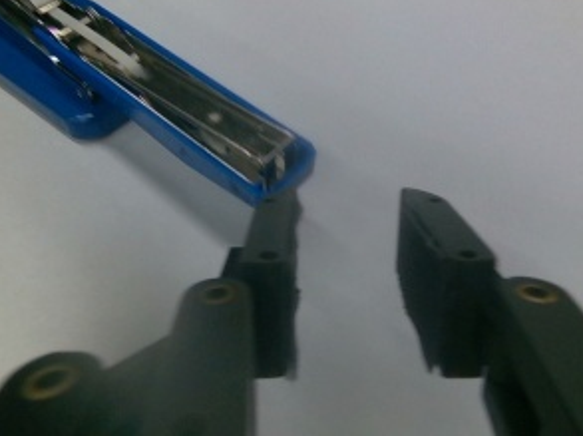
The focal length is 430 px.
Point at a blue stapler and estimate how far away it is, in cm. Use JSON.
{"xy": [98, 76], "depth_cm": 14.8}
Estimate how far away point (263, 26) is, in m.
0.213
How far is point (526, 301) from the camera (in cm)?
6.5
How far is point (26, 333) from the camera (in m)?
0.129
